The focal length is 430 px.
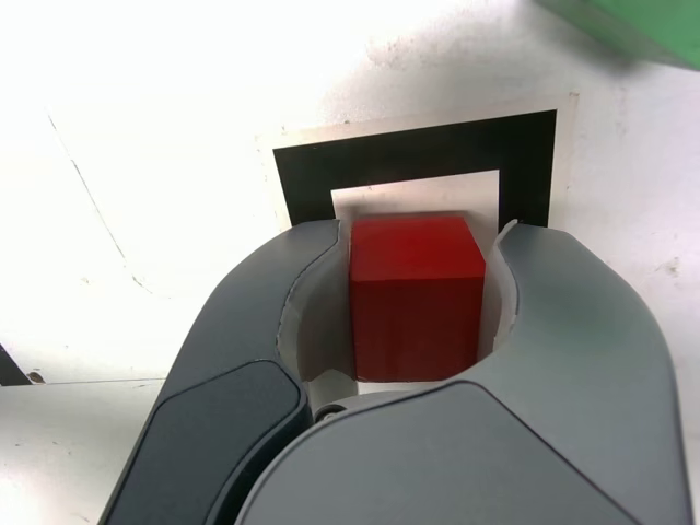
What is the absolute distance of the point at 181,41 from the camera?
0.14 m

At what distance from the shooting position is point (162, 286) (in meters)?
0.19

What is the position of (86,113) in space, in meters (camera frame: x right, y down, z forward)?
(-0.094, -0.054, 0.153)

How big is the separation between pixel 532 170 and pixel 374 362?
3.47 inches

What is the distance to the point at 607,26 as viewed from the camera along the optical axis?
4.12 inches

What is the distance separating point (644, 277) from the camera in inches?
6.65

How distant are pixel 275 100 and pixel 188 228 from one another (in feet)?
0.21

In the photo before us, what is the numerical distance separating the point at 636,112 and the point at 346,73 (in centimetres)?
9.6

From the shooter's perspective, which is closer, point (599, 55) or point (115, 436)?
point (599, 55)

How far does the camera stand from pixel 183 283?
18.9 cm

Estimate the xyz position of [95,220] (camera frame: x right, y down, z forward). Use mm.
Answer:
(-104, -18, 176)

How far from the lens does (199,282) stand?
7.41 inches

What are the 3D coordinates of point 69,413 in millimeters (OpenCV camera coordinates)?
(-161, 88, 246)

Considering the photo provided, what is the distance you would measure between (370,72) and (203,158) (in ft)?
0.22

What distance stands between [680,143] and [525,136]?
0.05 m

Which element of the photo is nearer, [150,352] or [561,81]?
[561,81]

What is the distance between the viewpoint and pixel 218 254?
0.18 meters

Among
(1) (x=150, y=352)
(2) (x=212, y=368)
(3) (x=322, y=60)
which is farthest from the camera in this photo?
(1) (x=150, y=352)

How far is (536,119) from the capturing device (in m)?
0.14

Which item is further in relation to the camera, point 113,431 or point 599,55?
point 113,431

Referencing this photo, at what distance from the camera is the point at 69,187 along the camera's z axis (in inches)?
6.67

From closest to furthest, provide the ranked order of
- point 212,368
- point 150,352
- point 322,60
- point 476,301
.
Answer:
point 212,368, point 476,301, point 322,60, point 150,352

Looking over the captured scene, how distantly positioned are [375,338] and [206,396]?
61mm
